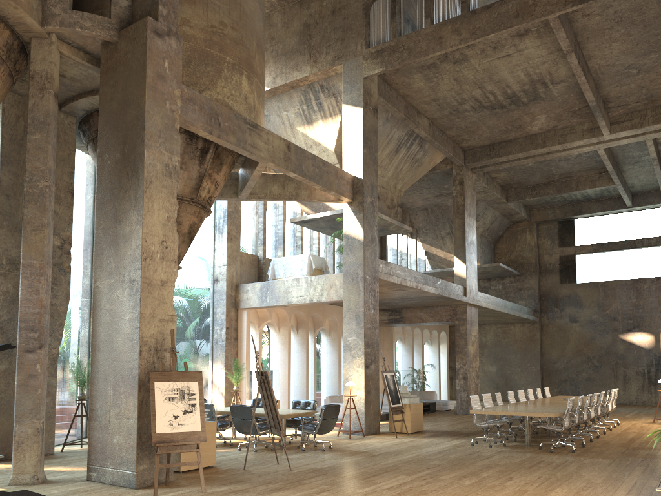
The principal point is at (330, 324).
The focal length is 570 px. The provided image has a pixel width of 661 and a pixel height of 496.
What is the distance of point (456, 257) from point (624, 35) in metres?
8.47

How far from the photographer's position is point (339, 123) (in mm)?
15787

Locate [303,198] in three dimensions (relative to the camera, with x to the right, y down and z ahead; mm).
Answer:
(-655, -3082, 13866)

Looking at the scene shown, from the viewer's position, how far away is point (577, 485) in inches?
302

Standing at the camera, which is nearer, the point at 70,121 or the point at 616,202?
the point at 70,121

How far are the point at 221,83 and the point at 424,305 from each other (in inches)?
462

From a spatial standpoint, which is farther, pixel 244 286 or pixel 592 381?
pixel 592 381

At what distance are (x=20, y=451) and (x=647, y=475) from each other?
894 cm

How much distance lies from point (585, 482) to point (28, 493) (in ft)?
26.5

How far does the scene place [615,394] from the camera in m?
15.9

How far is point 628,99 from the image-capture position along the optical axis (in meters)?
16.4

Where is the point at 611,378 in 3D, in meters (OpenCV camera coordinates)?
(12.71, 2.44, 25.65)

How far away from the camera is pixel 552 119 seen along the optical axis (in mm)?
17774

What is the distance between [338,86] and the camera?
15181 millimetres

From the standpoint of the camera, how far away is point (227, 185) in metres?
13.8

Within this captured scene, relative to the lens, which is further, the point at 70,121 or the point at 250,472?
the point at 70,121

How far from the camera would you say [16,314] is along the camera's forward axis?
981cm

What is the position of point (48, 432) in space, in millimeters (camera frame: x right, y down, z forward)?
(-5180, 1973, 10405)

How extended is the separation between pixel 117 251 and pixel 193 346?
50.0 meters

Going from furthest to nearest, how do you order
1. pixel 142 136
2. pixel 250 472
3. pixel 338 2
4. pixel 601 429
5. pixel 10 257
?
pixel 338 2
pixel 601 429
pixel 10 257
pixel 250 472
pixel 142 136

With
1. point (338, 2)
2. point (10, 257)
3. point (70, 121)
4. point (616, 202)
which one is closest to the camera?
point (10, 257)

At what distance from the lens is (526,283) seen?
27729mm

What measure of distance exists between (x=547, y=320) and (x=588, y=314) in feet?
6.00
